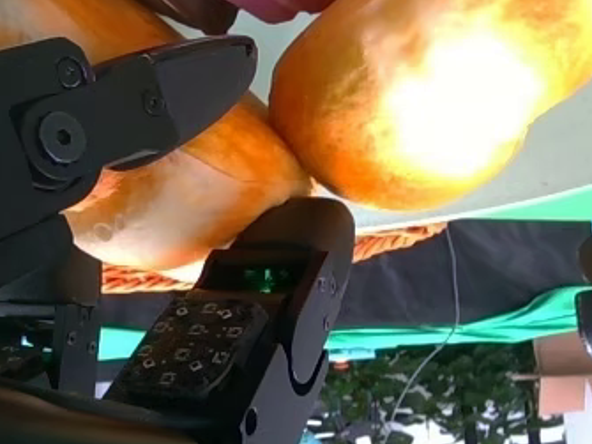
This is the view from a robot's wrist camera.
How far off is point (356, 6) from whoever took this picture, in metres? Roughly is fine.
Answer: 0.13 metres.
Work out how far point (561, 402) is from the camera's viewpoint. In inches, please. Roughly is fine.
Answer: 94 inches.
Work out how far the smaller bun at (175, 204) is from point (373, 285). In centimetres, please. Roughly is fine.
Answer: 94 centimetres.
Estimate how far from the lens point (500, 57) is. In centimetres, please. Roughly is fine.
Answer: 12 centimetres.
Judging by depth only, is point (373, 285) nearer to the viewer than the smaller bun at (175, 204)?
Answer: No.
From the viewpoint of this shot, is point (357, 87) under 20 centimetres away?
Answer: Yes.
